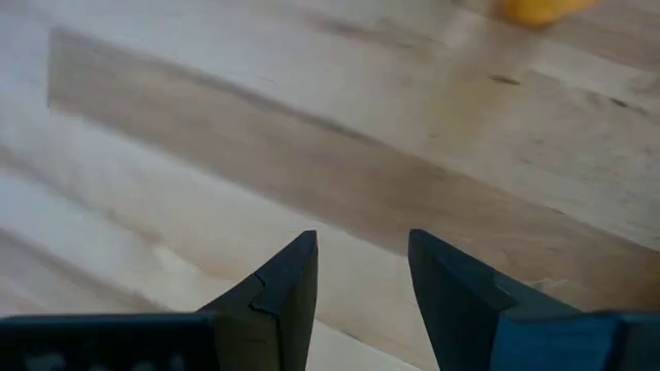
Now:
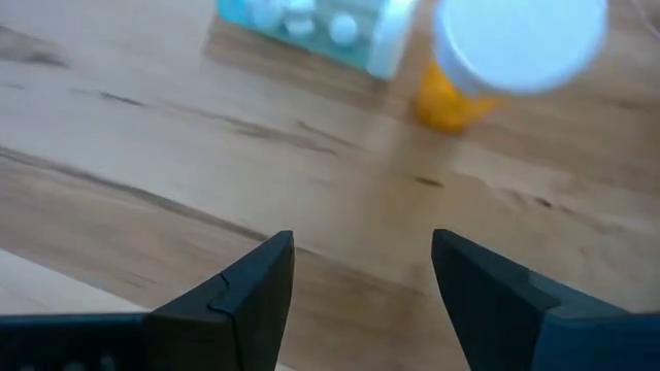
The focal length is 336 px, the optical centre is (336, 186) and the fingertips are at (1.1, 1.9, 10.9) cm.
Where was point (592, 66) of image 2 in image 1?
out of view
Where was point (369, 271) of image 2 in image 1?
[438, 163]
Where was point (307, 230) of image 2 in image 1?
[380, 124]
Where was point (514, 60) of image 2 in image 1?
out of view
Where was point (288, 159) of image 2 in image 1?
[368, 56]
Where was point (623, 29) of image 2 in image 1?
out of view
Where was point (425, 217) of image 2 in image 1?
[495, 116]
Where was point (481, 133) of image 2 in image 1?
[566, 29]
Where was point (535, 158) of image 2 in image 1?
[620, 57]
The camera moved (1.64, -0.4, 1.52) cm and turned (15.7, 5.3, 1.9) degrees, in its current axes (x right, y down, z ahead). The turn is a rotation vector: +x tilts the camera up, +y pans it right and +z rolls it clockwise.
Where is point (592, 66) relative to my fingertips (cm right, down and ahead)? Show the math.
In image 1: out of view, so can't triangulate
Estimated depth ≈ 11.2 cm
Right of the camera = (x - centre x) · depth / focal length = (592 - 336) · 11.2 / 336 = 8.5 cm
Down from the camera = (y - centre y) · depth / focal length = (66 - 186) · 11.2 / 336 = -4.0 cm
Offset = (right, down, depth) - fingertips = (8.5, -4.0, 11.2) - (1.1, 1.9, 10.9) = (7.4, -5.9, 0.3) cm
Between the fingers? no
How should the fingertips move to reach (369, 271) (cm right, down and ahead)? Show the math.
In image 1: (438, 163)
Lens distortion: small
Corrected for the turn = (438, 163) rotated by (-15.7, -5.3, -1.9) degrees = (407, 253)
Shift in x = 407 - 369 = 38 px
Pixels from centre = 407 - 336 = 71 px
Depth = (focal length · move right - pixels from centre · move ahead) / shift = (336 · 1.64 - 71 · 1.52) / 38 = (551.04 - 107.92) / 38 = 443.12 / 38 = 11.7 cm
Right of the camera = (x - centre x) · depth / focal length = (369 - 336) · 11.7 / 336 = 1.1 cm
Down from the camera = (y - centre y) · depth / focal length = (271 - 186) · 11.7 / 336 = 3.0 cm
Offset = (right, down, depth) - fingertips = (1.1, 3.0, 11.7) - (1.1, 1.9, 10.9) = (0.0, 1.1, 0.8) cm
Between the fingers? maybe
